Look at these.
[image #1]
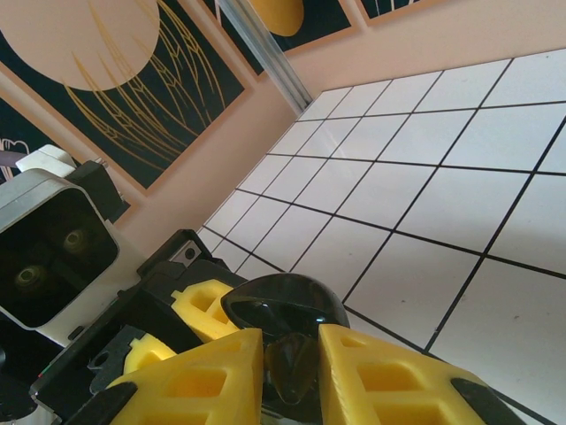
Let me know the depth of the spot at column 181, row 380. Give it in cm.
7 centimetres
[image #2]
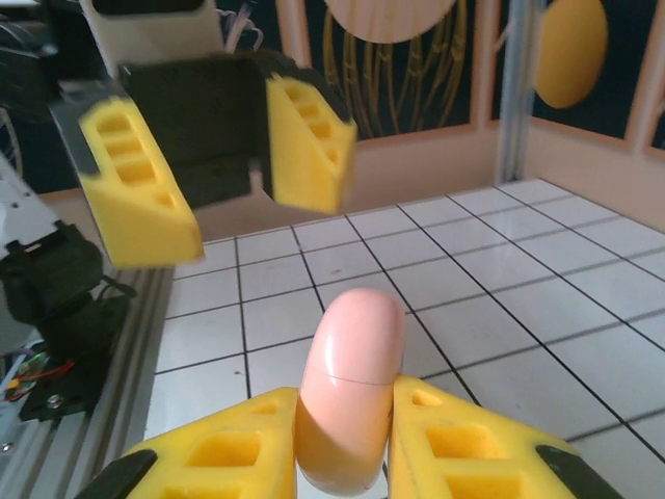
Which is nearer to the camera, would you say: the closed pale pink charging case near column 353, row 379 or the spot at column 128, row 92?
the closed pale pink charging case near column 353, row 379
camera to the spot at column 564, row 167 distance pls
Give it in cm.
74 centimetres
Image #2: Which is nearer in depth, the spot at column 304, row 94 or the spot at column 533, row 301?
the spot at column 304, row 94
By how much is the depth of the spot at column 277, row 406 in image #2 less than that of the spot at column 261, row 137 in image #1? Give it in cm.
74 centimetres
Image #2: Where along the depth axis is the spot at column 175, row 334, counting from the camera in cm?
50 centimetres
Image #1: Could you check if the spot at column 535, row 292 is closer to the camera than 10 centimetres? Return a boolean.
false
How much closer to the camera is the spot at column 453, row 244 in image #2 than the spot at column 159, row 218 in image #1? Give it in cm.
10 centimetres
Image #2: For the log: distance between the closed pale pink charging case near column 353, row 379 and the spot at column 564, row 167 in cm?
80 centimetres
